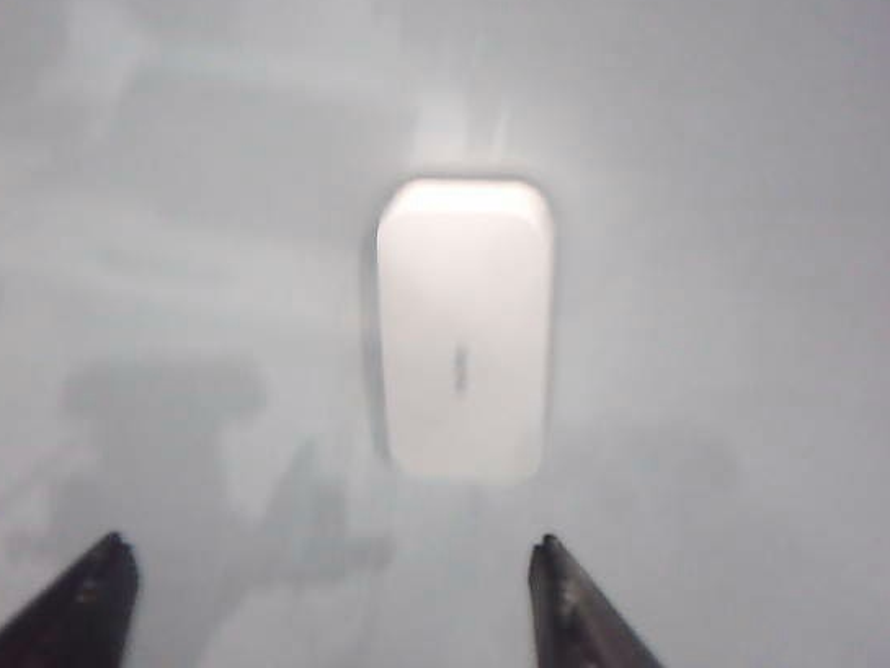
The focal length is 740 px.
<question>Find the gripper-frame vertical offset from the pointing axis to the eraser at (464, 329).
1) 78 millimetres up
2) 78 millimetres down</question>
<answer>2) 78 millimetres down</answer>
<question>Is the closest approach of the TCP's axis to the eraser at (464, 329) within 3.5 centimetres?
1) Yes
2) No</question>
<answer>2) No</answer>
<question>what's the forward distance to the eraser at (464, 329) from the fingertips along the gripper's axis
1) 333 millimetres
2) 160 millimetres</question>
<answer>2) 160 millimetres</answer>
